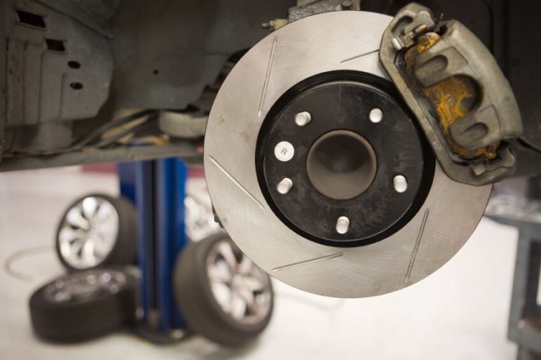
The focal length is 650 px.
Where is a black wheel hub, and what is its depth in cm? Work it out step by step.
Position in the image: (343, 159)
Endpoints: (296, 86), (392, 232)
Size in pixels = sqrt((392 - 296)**2 + (232 - 86)**2) = 175 px
True size ~ 19.5 cm
Distance = focal length * true size / size in pixels = 650 * 19.5 / 175 = 72.4 cm
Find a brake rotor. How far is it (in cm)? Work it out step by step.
Position in the image: (330, 165)
Endpoints: (256, 46), (405, 286)
Size in pixels = sqrt((405 - 256)**2 + (286 - 46)**2) = 282 px
True size ~ 31.6 cm
Distance = focal length * true size / size in pixels = 650 * 31.6 / 282 = 72.8 cm
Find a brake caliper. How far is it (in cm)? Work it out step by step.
Position in the image: (453, 93)
Endpoints: (403, 9), (503, 177)
Size in pixels = sqrt((503 - 403)**2 + (177 - 9)**2) = 196 px
True size ~ 20.4 cm
Distance = focal length * true size / size in pixels = 650 * 20.4 / 196 = 67.7 cm
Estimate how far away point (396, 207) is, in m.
0.720
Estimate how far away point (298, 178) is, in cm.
72.5
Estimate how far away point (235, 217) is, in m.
0.755
